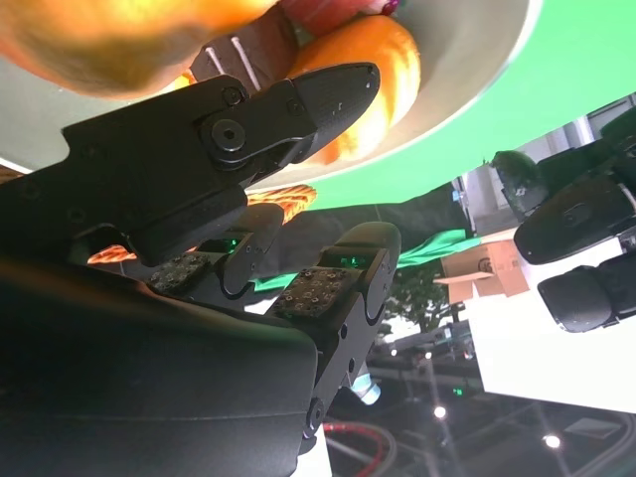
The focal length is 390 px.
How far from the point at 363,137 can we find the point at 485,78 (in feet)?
0.20

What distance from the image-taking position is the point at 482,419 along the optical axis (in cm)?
448.6

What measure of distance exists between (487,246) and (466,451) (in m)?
3.08

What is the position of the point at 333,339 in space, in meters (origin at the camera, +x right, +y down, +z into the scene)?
(0.003, 0.026, 0.099)

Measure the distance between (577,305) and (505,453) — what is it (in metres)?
4.75

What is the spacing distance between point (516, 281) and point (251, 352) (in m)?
2.50

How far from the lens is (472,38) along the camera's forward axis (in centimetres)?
16.6

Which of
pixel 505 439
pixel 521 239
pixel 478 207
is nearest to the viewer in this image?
pixel 521 239

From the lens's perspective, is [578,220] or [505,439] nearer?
[578,220]

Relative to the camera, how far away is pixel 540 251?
181mm

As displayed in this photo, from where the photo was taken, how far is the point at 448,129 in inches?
18.55

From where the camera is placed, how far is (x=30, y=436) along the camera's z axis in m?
0.04

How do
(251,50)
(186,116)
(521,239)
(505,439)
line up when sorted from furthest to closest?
(505,439)
(521,239)
(251,50)
(186,116)

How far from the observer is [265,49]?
168mm

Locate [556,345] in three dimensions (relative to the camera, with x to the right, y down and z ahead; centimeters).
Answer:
(138.7, 64.2, 226.7)

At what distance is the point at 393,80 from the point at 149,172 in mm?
121

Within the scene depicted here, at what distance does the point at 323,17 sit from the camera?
0.543 ft

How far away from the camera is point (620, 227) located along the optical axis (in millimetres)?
169

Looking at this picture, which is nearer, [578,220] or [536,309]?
[578,220]

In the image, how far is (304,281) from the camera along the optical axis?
4.69 inches

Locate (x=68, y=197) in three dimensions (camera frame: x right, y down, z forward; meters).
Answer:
(-0.043, -0.007, 0.064)

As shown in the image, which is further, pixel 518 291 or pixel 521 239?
pixel 518 291

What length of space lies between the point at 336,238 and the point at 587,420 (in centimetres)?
422.5
